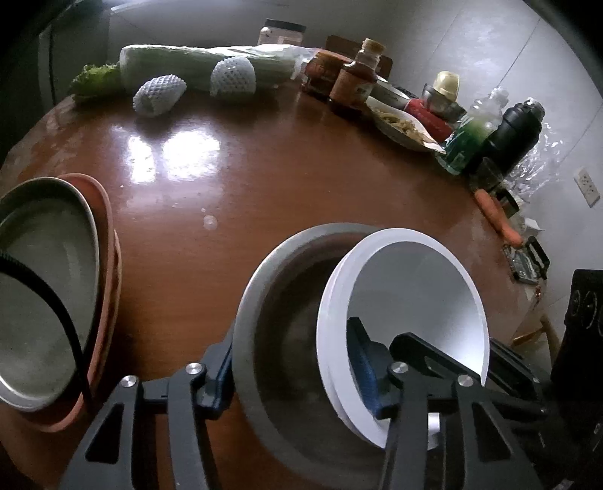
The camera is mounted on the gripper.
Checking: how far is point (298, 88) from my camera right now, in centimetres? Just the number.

34.6

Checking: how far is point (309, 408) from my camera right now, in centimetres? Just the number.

9.4

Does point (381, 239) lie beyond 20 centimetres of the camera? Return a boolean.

false

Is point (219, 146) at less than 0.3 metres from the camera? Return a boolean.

true

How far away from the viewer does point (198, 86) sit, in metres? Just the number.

0.242

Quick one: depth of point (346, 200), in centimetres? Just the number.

21.1

